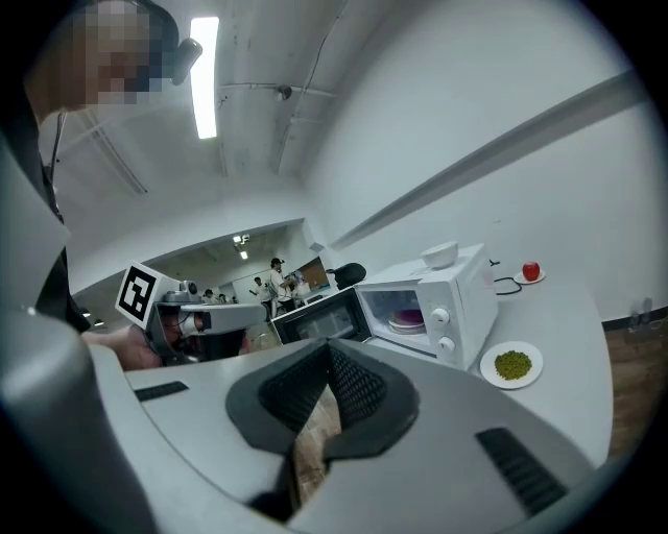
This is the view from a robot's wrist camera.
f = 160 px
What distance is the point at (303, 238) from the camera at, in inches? I'd say 150.9 inches.
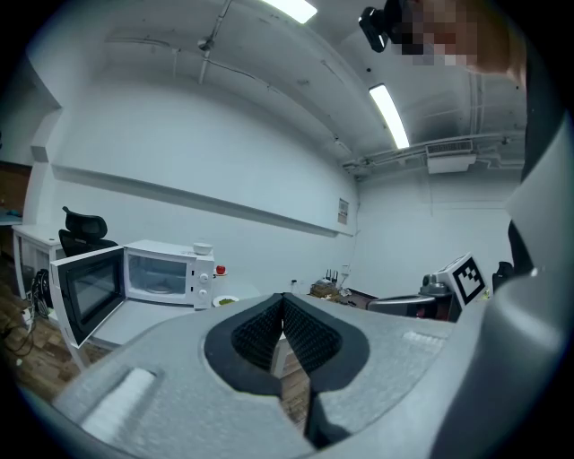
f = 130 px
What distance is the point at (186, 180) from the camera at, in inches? I'd say 50.3 inches.
